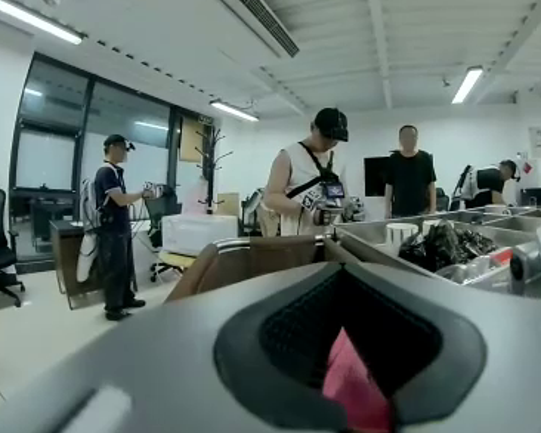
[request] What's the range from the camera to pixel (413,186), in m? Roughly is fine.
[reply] 1.89
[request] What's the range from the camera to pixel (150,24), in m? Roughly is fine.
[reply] 1.88
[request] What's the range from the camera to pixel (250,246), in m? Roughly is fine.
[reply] 0.72
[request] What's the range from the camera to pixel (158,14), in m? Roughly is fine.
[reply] 1.72
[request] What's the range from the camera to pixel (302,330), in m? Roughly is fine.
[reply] 0.09
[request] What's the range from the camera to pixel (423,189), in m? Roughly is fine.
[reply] 1.86
